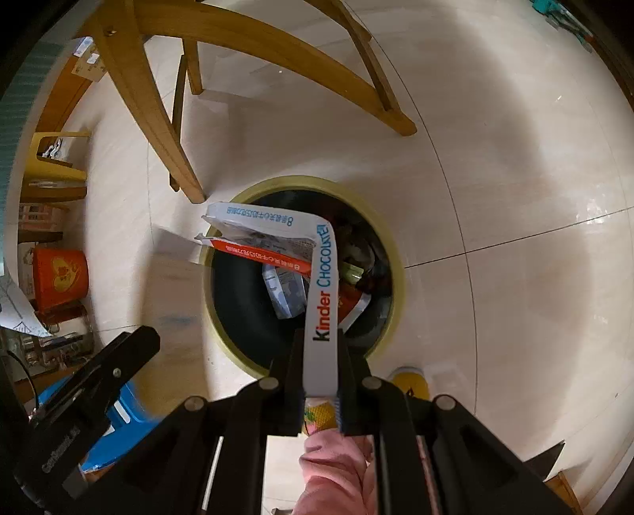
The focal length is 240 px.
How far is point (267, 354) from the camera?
310 mm

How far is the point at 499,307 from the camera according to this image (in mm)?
414

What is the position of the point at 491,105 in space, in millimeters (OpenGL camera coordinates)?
(414, 402, -361)

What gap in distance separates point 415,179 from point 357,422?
47.5 cm

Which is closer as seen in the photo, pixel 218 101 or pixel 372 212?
pixel 372 212

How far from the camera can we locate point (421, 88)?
1.322 ft

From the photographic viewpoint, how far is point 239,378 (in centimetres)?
57.8

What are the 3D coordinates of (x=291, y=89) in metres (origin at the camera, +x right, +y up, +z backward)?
(-0.067, 0.455, -0.472)

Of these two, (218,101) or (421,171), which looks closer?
(421,171)

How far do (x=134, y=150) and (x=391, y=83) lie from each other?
34.08 inches

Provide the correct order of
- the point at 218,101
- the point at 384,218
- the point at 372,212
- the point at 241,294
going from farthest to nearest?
the point at 218,101, the point at 384,218, the point at 241,294, the point at 372,212

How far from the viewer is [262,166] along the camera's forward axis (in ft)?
1.659

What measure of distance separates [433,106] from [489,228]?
297mm

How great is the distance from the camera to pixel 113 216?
663mm

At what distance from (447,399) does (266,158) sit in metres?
0.555

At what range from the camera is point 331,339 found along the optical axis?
9.3cm

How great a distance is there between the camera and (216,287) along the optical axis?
29.4 centimetres
